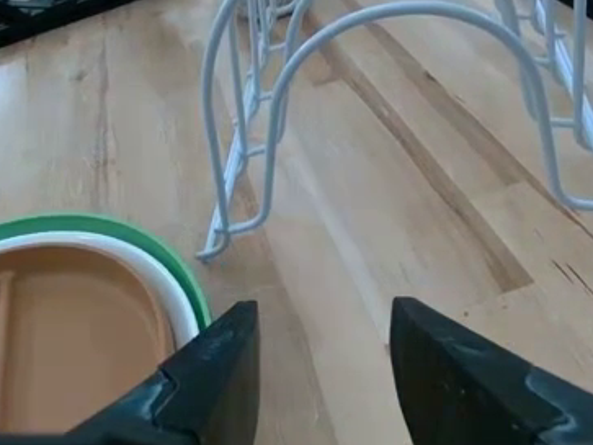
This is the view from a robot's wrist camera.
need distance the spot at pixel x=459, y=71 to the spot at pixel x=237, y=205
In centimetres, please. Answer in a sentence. That's roughly 20.6 cm.
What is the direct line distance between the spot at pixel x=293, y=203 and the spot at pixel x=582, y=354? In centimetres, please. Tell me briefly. Close to 18.6 cm.
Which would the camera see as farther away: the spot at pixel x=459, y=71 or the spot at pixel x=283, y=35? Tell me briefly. Farther: the spot at pixel x=283, y=35
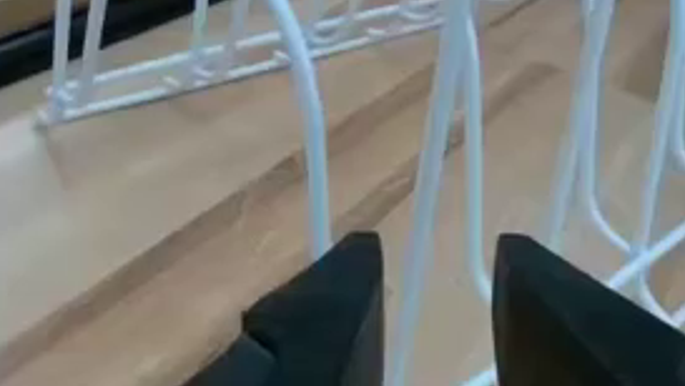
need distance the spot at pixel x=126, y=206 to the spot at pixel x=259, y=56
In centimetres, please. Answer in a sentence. That's roughly 16.5 cm.
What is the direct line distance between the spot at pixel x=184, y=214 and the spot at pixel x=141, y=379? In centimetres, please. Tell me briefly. Close to 9.4 cm.
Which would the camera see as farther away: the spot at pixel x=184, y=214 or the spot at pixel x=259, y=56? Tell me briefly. Farther: the spot at pixel x=259, y=56
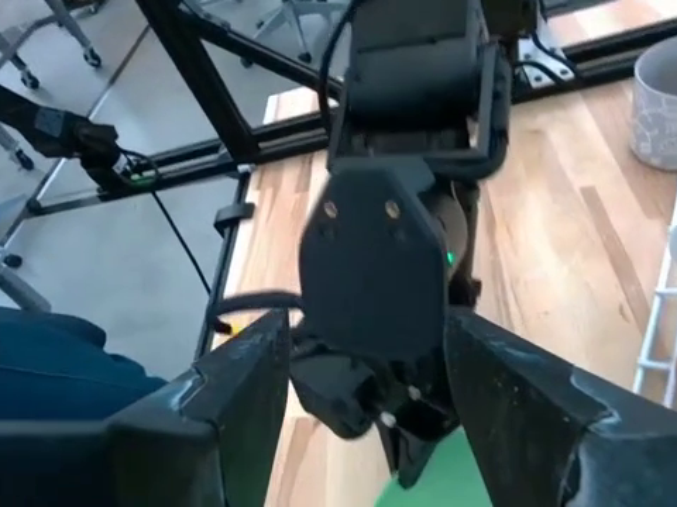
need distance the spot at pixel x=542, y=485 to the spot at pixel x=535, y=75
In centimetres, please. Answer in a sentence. That's roughly 60.3 cm.
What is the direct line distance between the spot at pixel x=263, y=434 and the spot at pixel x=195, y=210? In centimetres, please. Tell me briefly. Close to 178.7 cm.
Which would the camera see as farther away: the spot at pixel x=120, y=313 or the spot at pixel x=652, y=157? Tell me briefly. Farther: the spot at pixel x=120, y=313
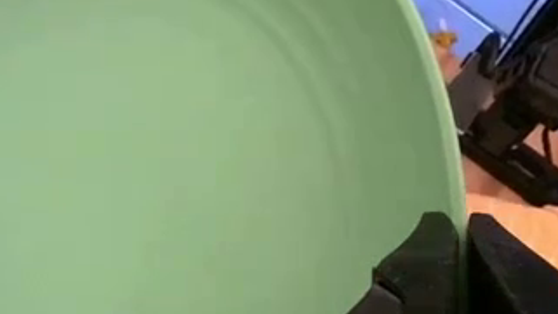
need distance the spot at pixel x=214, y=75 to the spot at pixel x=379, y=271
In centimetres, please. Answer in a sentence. That's roughly 12.7 cm.
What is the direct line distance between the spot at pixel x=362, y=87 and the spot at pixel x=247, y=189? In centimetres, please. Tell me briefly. Close to 5.4 cm.
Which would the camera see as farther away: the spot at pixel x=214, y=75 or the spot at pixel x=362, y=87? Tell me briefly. Farther: the spot at pixel x=214, y=75
